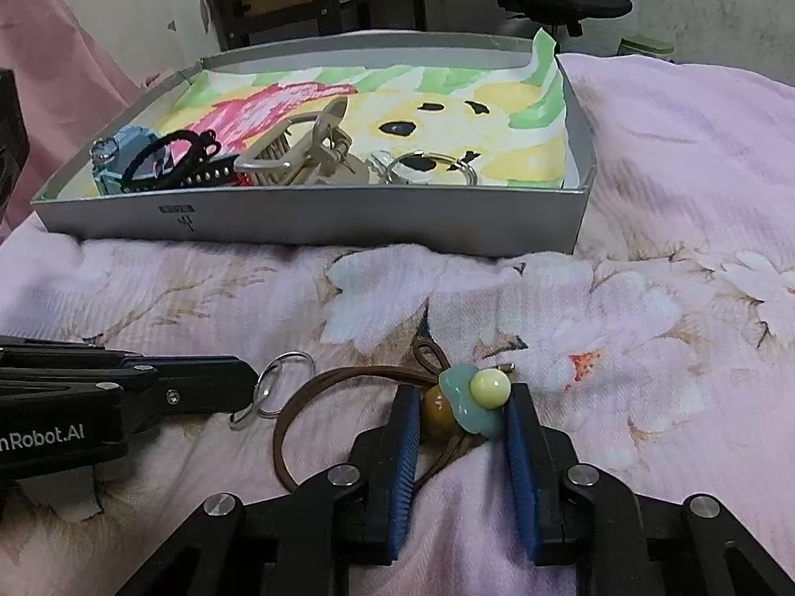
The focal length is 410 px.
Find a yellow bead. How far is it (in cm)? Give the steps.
Position in the image: (488, 386)
Opposite edges: (469, 388), (510, 388)
Size in pixels = 510 - 469 = 41 px
Actual size: about 1.1 cm
Depth = focal length * actual size / size in pixels = 410 * 1.1 / 41 = 11.0 cm
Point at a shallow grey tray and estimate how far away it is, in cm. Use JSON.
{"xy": [485, 219], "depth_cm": 15.4}
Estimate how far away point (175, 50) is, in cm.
71.3
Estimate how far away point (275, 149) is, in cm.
18.2
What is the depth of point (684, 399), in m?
0.11
